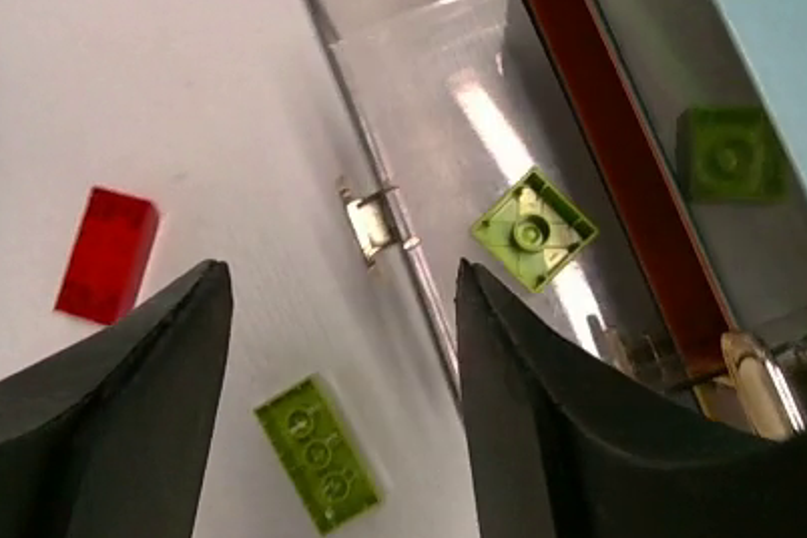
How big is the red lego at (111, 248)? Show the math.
Physical size: about 6.2 cm
Edge pixels: (90, 320), (128, 196)
Size in pixels = sqrt((128 - 90)^2 + (320 - 196)^2) = 130 px
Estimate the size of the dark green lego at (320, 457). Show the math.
Physical size: about 6.2 cm
Edge pixels: (285, 392), (353, 517)
Size in pixels = sqrt((353 - 285)^2 + (517 - 392)^2) = 142 px
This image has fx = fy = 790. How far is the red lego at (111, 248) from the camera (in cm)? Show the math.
Distance from the camera = focal length * physical size / size in pixels = 790 * 6.2 / 130 = 37.7 cm
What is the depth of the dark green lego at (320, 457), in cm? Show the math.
Distance from the camera = focal length * physical size / size in pixels = 790 * 6.2 / 142 = 34.5 cm
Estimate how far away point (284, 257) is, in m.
0.39
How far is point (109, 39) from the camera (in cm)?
41.5
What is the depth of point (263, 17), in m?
0.41
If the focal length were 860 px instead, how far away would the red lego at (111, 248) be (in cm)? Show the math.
Distance from the camera = focal length * physical size / size in pixels = 860 * 6.2 / 130 = 41.0 cm
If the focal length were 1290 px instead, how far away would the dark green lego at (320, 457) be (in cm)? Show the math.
Distance from the camera = focal length * physical size / size in pixels = 1290 * 6.2 / 142 = 56.3 cm
